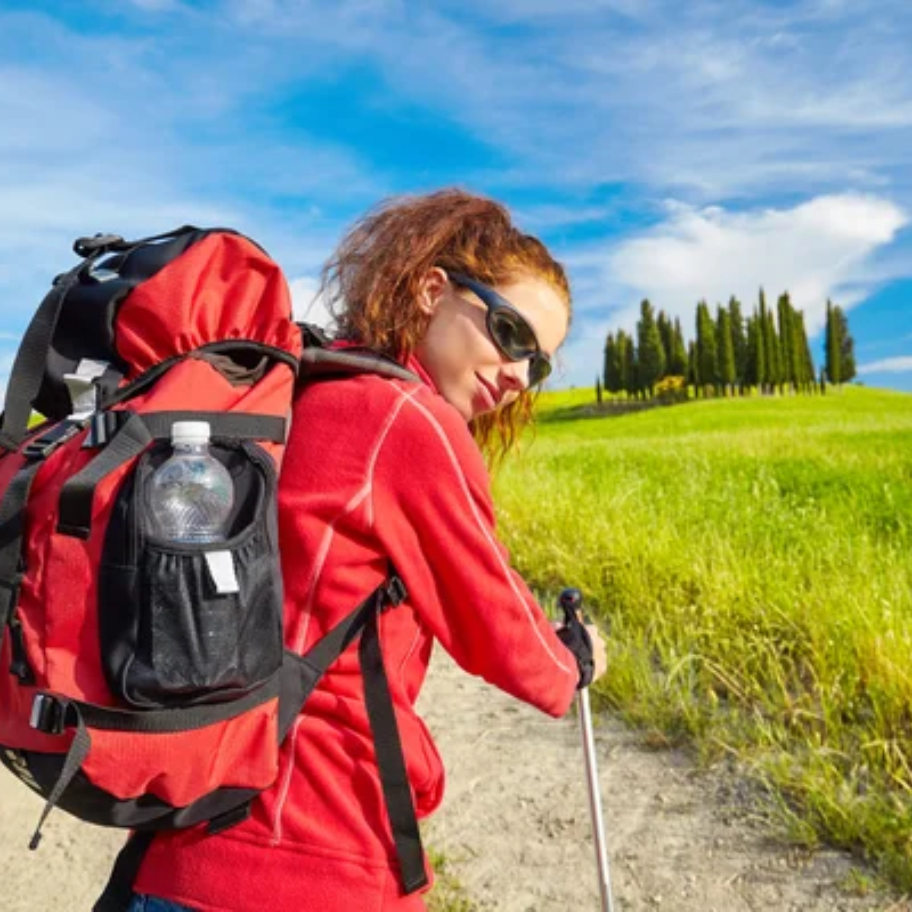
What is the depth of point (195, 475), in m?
1.522
